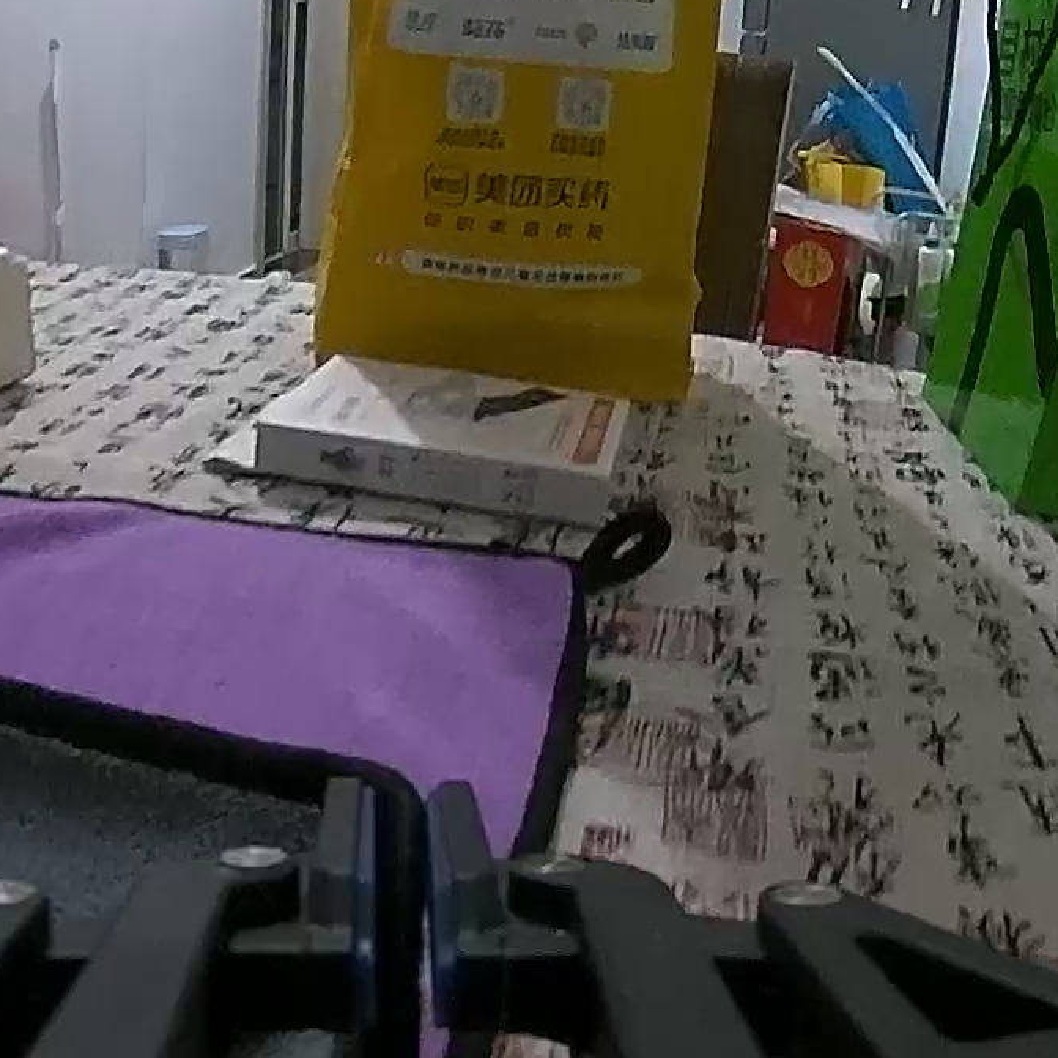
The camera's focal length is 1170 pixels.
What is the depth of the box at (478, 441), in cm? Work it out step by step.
Actual size ≈ 13.1 cm
Edges: (267, 408), (615, 463)
Apparent size = √((615 - 267)² + (463 - 408)²) = 352 px
Depth = focal length × actual size / apparent size = 1170 × 13.1 / 352 = 43.5 cm
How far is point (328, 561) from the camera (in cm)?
36.4
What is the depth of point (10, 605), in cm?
32.7
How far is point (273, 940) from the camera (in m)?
0.090
